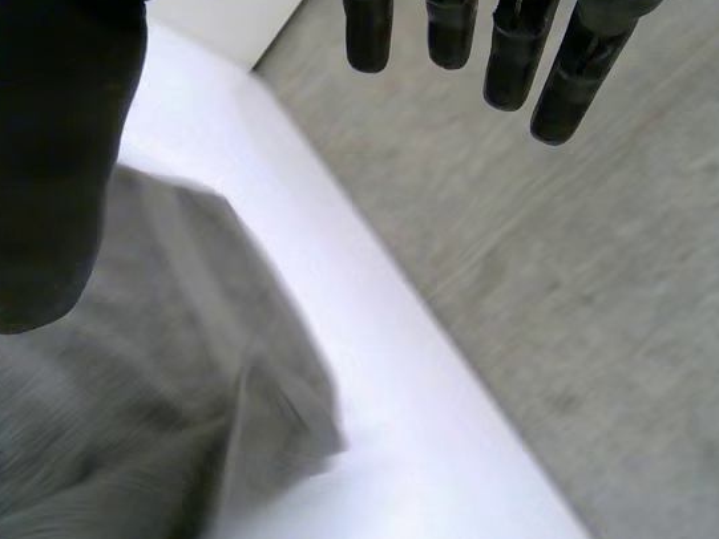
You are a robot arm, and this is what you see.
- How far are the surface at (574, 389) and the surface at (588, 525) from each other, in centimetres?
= 14.8
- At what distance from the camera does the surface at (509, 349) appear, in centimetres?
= 66.4
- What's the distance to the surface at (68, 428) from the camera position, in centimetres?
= 24.0
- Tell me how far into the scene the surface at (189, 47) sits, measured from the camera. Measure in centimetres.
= 81.3
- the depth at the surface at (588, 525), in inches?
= 23.3
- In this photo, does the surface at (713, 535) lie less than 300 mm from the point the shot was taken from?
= No
